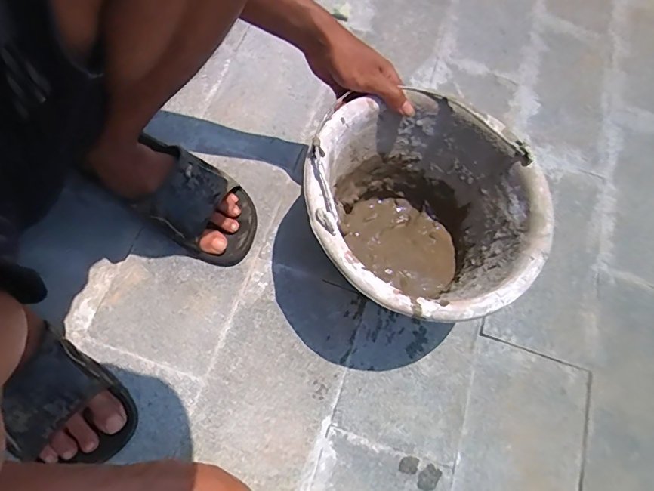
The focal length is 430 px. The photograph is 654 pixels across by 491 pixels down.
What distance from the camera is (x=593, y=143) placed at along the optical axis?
699 millimetres

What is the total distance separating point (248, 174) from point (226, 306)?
184 millimetres

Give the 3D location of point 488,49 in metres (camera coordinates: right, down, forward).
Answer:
(0.285, -0.347, 0.764)

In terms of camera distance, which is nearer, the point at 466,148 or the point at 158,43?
the point at 158,43

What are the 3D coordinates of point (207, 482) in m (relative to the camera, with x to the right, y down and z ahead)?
(-0.104, 0.206, 0.376)

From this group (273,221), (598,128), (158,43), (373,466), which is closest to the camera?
(158,43)

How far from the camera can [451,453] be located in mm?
503

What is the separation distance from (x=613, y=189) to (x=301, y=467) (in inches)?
23.92

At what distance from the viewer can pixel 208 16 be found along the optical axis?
0.318 m

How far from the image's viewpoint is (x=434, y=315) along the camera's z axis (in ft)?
1.257

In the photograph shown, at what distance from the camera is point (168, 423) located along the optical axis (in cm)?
47.7

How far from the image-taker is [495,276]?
0.441 metres

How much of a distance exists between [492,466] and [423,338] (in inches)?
6.42

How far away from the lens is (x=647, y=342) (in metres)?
0.595

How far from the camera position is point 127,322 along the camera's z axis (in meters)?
0.511

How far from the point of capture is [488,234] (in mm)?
505

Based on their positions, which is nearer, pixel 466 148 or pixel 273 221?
pixel 466 148

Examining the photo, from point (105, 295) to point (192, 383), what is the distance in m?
0.150

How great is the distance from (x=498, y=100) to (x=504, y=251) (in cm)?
37.2

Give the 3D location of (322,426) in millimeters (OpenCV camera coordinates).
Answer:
(-5, 208, 497)

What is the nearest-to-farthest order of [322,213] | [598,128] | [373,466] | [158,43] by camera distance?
[158,43], [322,213], [373,466], [598,128]

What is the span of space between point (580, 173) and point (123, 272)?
2.230ft

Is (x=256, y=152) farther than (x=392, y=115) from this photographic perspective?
Yes
